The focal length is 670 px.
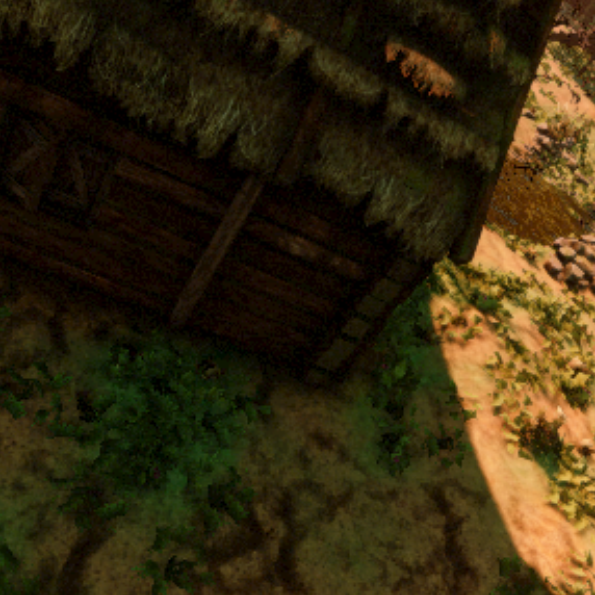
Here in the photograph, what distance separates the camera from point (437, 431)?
31.9 ft

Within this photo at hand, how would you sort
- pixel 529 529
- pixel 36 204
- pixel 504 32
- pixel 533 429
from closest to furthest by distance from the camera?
pixel 504 32 < pixel 36 204 < pixel 529 529 < pixel 533 429

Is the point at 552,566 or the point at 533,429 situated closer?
the point at 552,566

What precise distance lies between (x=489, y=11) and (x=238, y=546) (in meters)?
6.50

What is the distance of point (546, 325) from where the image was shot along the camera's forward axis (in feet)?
42.4

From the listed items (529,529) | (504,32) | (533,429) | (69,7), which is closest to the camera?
(69,7)

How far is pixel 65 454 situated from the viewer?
7372mm

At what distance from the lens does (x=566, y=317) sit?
13.3 metres

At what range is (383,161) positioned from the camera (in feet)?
22.5

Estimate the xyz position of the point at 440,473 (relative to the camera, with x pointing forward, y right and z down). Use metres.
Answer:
(9.11, 2.03, 2.43)

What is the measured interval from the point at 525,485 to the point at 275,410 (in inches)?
150

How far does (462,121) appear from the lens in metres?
6.99

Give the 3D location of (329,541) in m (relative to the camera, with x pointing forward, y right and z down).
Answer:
(7.86, 0.44, 2.82)

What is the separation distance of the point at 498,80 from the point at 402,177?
166 centimetres

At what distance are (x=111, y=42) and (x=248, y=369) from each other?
4552mm

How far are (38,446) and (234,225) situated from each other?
9.86ft

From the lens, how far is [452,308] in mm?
11984

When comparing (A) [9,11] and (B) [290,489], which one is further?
(B) [290,489]

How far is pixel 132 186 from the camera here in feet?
25.4

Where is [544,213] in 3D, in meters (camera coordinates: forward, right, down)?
(18.37, 7.23, -2.46)

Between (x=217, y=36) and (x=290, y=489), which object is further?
(x=290, y=489)

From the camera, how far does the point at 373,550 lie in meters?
7.92

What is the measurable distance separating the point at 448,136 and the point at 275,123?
182 centimetres
